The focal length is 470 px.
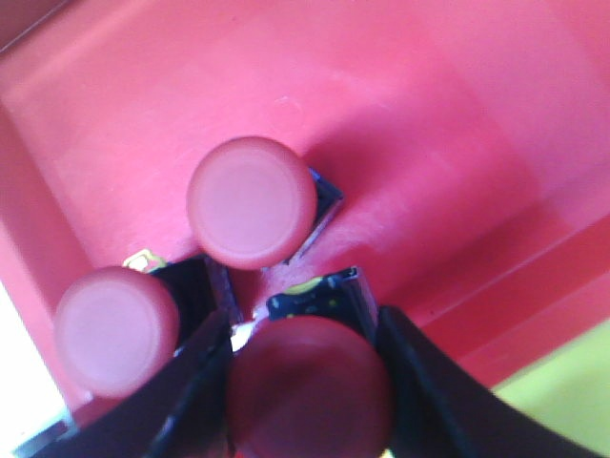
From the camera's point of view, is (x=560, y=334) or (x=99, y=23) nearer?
(x=560, y=334)

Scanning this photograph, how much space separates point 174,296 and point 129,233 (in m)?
0.078

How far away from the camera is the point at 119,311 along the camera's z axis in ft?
0.452

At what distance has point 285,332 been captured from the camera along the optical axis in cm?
9.8

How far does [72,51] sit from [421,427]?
22.9 cm

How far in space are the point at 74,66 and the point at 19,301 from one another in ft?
0.369

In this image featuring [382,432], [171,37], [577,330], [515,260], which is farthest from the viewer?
[171,37]

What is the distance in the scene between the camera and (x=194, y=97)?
21.7cm

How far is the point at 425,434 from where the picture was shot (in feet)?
0.248

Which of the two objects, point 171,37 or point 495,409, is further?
point 171,37

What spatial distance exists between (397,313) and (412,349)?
0.064 feet

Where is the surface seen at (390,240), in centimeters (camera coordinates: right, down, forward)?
(3.8, 1.0, 20.1)

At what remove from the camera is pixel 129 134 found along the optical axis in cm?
22.2

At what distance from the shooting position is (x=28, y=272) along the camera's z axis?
0.647ft

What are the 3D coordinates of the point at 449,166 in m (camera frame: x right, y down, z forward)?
(0.062, -0.022, 0.198)

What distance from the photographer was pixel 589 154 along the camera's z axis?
189mm

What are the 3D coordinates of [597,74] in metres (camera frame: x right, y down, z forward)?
(0.119, -0.057, 0.190)

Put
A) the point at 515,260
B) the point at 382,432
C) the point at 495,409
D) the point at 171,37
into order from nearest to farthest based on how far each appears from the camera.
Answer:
the point at 495,409 → the point at 382,432 → the point at 515,260 → the point at 171,37

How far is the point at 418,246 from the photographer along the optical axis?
0.199 metres

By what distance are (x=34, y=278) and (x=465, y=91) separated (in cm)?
19.6

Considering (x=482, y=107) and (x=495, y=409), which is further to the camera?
(x=482, y=107)

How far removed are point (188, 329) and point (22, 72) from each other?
0.163m

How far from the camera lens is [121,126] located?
0.731 feet
